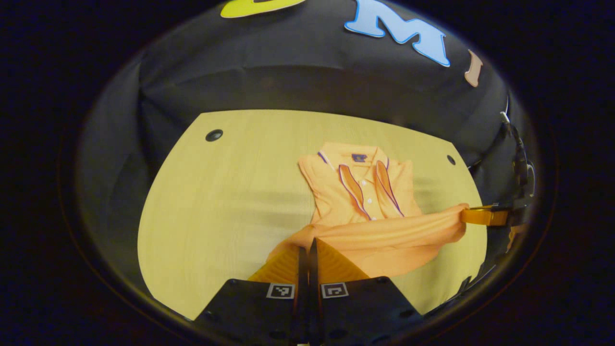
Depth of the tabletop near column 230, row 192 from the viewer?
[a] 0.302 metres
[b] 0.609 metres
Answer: a
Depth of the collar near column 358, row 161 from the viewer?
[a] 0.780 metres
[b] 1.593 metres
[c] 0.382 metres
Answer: c
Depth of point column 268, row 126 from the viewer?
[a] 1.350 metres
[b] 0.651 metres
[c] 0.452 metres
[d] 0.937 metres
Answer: c
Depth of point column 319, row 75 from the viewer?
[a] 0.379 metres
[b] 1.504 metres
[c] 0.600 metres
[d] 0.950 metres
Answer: a
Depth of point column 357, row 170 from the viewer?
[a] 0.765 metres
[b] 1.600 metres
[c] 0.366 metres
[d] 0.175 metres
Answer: c
